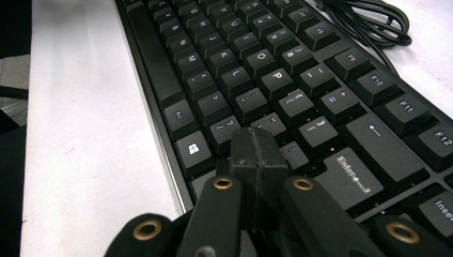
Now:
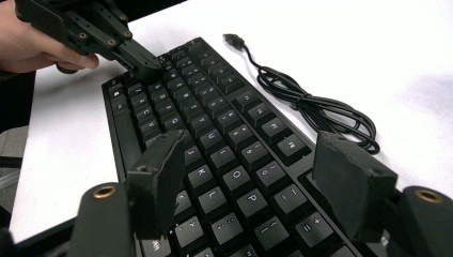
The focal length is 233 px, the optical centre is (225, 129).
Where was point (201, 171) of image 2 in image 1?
[224, 55]
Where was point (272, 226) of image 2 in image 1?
[297, 98]
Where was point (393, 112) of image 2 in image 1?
[429, 12]
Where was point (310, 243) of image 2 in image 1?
[334, 110]
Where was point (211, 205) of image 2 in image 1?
[234, 82]
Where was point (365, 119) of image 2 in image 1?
[398, 12]
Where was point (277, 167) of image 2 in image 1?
[303, 50]
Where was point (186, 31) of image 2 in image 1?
out of view
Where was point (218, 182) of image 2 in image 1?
[241, 66]
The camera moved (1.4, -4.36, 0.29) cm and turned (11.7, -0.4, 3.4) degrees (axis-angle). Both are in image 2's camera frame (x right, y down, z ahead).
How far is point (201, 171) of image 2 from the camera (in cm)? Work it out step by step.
Match in image 1: (224, 55)
Lens distortion: small
With the camera's turn undone = (224, 55) rotated by (-11.7, 0.4, -3.4) degrees = (223, 105)
Shift in y = 105 - 171 = -66 px
Pixels from centre = 105 - 129 = -24 px
Depth = (focal length × move down - pixels from centre × move ahead) / shift = (233 × (-4.36) - (-24) × 0.29) / (-66) = (-1015.88 - (-6.96)) / (-66) = -1008.92 / (-66) = 15.3 cm
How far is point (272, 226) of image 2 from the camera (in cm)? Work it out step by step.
Match in image 1: (297, 98)
Lens distortion: small
With the camera's turn undone = (297, 98) rotated by (-11.7, 0.4, -3.4) degrees = (298, 142)
Shift in y = 142 - 226 = -84 px
Pixels from centre = 142 - 129 = 13 px
Depth = (focal length × move down - pixels from centre × move ahead) / shift = (233 × (-4.36) - 13 × 0.29) / (-84) = (-1015.88 - 3.77) / (-84) = -1019.65 / (-84) = 12.1 cm
